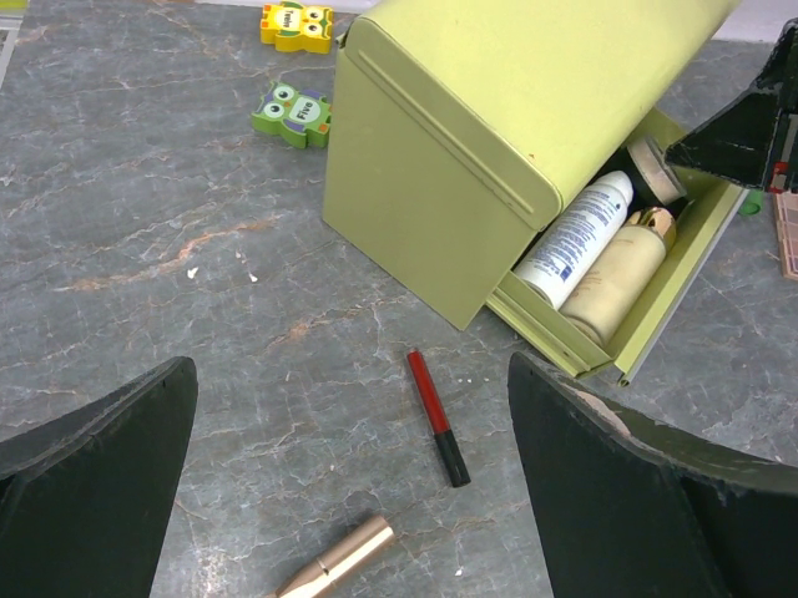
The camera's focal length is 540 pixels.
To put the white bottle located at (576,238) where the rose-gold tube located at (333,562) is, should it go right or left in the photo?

left

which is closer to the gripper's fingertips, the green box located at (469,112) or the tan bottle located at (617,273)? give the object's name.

the green box

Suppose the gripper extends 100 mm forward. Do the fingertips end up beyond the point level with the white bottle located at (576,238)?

no

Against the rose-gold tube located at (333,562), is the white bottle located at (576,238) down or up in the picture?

up

